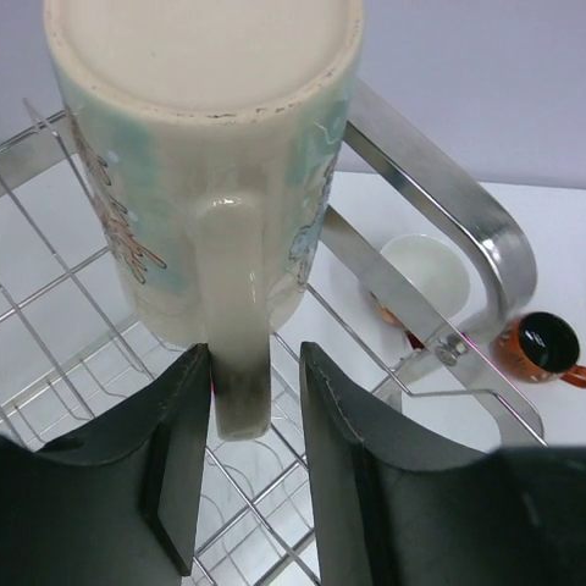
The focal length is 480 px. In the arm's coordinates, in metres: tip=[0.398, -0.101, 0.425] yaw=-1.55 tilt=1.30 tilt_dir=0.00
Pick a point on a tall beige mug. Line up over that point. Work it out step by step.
Tall beige mug: at (209, 147)
Where the gripper would land: (254, 355)
Offset right in the picture ≈ -0.014 m
Offset up in the picture ≈ 0.024 m
Picture right, in the arm's axes = (cos(yaw), sin(yaw)) = (cos(-1.55), sin(-1.55)) = (0.021, -1.000)
Picture up, in the arm's axes = (-sin(yaw), cos(yaw)) = (1.000, 0.021)
Move = offset right × picture right + offset up × picture up = -0.014 × (0.021, -1.000) + 0.024 × (1.000, 0.021) = (0.024, 0.015) m
Goal = tip + move = (0.398, -0.101) + (0.024, 0.015) = (0.422, -0.086) m
Length of the move = √(0.024² + 0.015²) = 0.028 m
Lined up before moving (within 0.02 m)? 0.028 ≥ 0.02, so no
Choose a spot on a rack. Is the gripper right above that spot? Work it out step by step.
Rack: at (441, 208)
Where the gripper would land: (254, 355)
Offset right in the picture ≈ 0.063 m
Offset up in the picture ≈ 0.051 m
Picture right, in the arm's axes = (cos(yaw), sin(yaw)) = (cos(-1.55), sin(-1.55)) = (0.021, -1.000)
Picture up, in the arm's axes = (-sin(yaw), cos(yaw)) = (1.000, 0.021)
Move = offset right × picture right + offset up × picture up = 0.063 × (0.021, -1.000) + 0.051 × (1.000, 0.021) = (0.052, -0.062) m
Goal = tip + move = (0.398, -0.101) + (0.052, -0.062) = (0.450, -0.163) m
Length of the move = √(0.052² + (-0.062)²) = 0.081 m
Lined up (within 0.02 m)? 0.081 ≥ 0.02, so no
